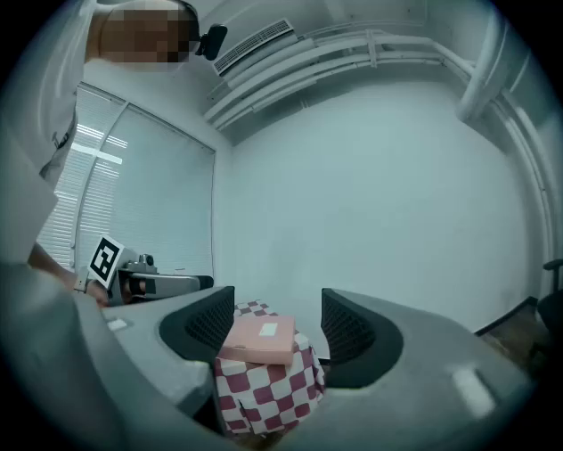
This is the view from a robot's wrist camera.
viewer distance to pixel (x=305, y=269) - 108.1 centimeters.
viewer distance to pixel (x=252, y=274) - 132.6 centimeters.
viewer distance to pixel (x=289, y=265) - 115.1 centimeters.
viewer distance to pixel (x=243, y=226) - 143.8 centimeters.
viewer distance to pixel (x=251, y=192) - 143.3 centimeters.
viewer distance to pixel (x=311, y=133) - 115.5 centimeters.
